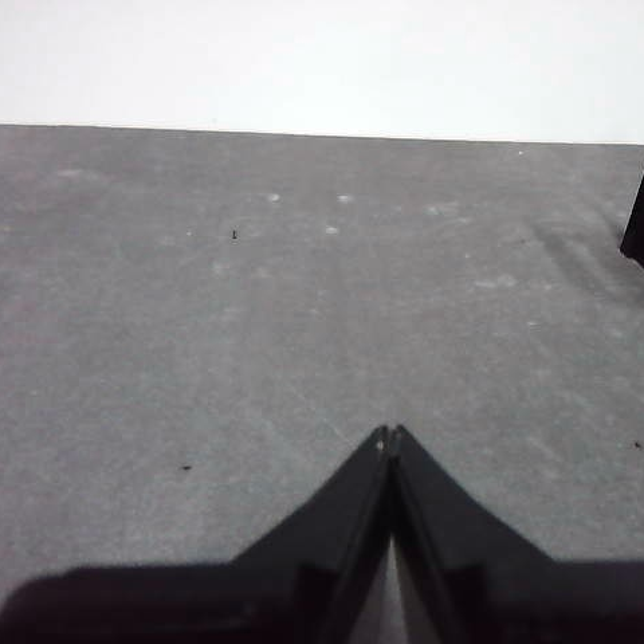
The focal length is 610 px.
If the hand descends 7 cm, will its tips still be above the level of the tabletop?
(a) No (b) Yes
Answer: b
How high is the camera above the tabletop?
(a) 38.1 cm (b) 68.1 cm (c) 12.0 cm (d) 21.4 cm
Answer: d
